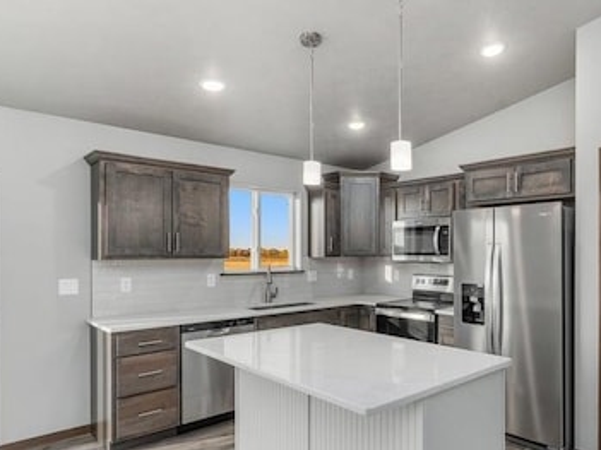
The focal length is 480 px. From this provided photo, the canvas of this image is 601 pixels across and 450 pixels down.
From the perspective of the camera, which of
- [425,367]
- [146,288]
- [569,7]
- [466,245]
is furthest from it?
[146,288]

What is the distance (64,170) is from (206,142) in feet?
3.81

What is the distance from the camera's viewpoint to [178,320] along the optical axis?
3.89m

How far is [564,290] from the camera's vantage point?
2.96 m

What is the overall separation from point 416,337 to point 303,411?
6.98 ft

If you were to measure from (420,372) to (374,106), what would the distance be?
2.73m

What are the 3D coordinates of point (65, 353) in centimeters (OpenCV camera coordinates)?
(-170, 98, 399)

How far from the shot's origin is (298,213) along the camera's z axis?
17.5 feet

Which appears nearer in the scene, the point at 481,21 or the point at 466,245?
the point at 481,21

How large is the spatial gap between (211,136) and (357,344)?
2.64m

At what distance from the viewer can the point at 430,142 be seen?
4997mm

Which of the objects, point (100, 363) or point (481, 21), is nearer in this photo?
point (481, 21)

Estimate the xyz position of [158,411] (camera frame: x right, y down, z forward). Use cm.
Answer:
(-101, 139, 377)

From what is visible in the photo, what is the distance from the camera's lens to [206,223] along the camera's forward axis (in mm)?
4345

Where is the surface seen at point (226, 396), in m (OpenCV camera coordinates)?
(-0.57, 1.42, 4.09)

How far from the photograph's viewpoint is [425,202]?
4.66 m

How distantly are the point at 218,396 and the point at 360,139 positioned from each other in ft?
8.85

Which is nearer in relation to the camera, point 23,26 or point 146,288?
point 23,26

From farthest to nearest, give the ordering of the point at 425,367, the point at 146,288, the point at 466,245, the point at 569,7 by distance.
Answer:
the point at 146,288 > the point at 466,245 > the point at 569,7 > the point at 425,367

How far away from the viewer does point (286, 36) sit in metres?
3.16

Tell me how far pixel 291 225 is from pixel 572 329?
10.3ft

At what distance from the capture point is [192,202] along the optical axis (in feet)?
14.0

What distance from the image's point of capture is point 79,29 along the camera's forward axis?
3026 mm
